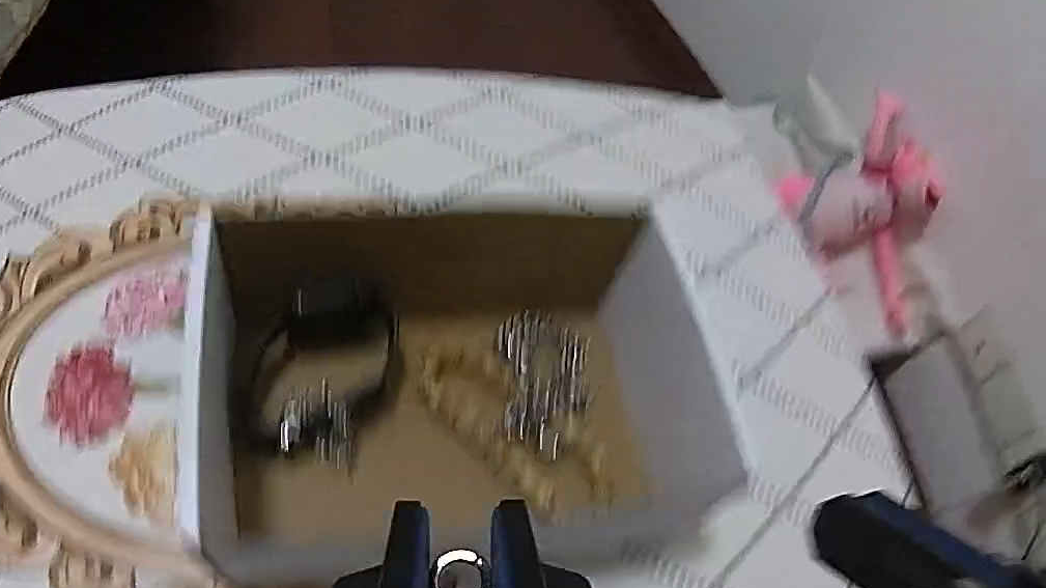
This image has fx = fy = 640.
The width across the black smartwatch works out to 6 cm.
